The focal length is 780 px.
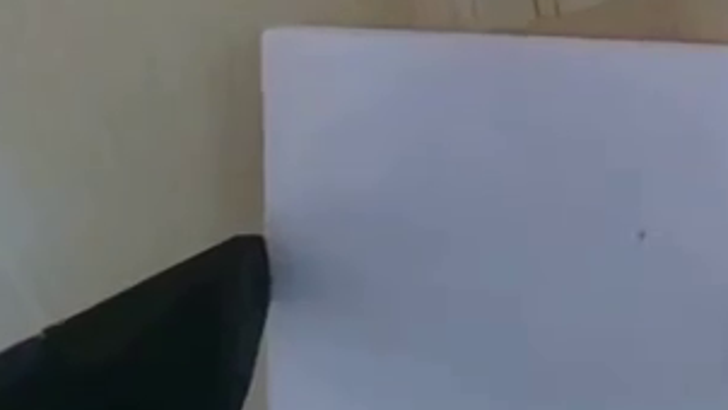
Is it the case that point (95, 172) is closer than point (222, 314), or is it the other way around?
point (222, 314)

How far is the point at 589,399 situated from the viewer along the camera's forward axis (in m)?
0.106

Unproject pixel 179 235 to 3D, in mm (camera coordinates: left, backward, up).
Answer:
(27, -123, -4)

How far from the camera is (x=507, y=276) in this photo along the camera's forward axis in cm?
10.4

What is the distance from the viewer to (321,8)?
0.358ft

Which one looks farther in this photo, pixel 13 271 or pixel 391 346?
pixel 13 271

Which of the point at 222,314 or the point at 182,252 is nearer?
the point at 222,314

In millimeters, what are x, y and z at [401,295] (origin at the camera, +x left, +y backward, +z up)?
(-5, -109, -12)

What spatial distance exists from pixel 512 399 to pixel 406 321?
0.059 feet

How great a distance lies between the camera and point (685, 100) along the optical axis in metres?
0.093

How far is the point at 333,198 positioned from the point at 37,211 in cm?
5.0

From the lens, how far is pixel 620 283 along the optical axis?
101mm

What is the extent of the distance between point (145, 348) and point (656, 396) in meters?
0.066

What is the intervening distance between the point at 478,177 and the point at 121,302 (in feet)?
0.146

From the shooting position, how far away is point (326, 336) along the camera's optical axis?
113 mm

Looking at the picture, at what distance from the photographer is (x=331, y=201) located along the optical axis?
4.25 inches

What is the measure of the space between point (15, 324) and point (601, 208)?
0.307 feet

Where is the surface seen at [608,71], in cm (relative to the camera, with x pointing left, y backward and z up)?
(-3.1, -9.5, 1.7)

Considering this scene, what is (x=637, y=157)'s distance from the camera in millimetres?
96

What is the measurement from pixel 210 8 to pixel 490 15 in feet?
0.130

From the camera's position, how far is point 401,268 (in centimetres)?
10.8
